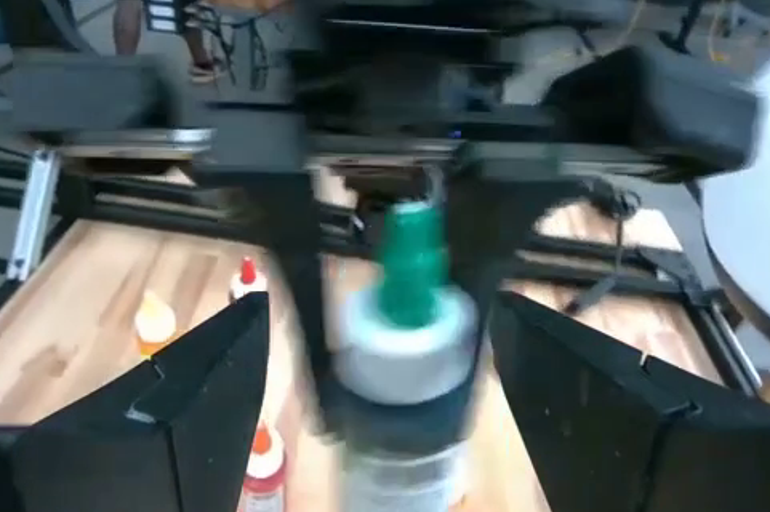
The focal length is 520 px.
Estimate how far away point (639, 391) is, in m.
0.064
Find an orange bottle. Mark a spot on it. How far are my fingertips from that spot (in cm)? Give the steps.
Where the fingertips would meet: pixel (394, 318), depth ≈ 10.9 cm
Orange bottle: pixel (156, 314), depth ≈ 40.1 cm
Forward = object depth - fingertip depth = 40.1 - 10.9 = 29.2 cm
Right of the fingertips ≈ -15.5 cm
Down from the fingertips ≈ 4.7 cm
Straight-line distance = √(forward² + right² + down²) = √(29.2² + (-15.5)² + 4.7²) = 33.4 cm
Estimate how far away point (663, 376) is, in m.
0.067
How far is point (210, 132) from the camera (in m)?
0.122
